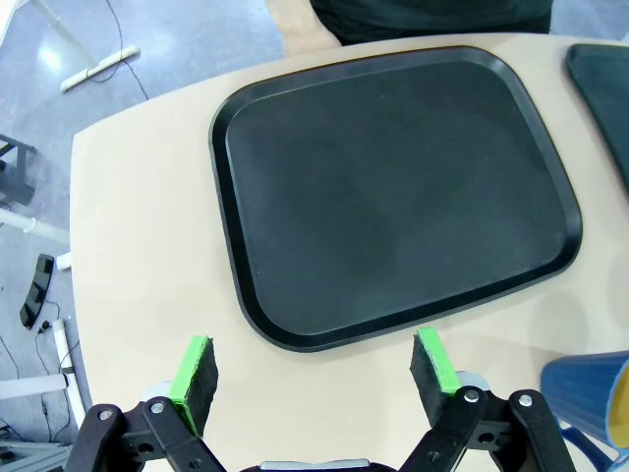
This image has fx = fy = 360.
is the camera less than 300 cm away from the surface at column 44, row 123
Yes.
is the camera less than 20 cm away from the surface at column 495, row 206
No.
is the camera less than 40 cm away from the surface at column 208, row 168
Yes.
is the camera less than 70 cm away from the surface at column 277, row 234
Yes.
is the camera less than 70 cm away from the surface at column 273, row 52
No.
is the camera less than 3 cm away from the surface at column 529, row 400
No.
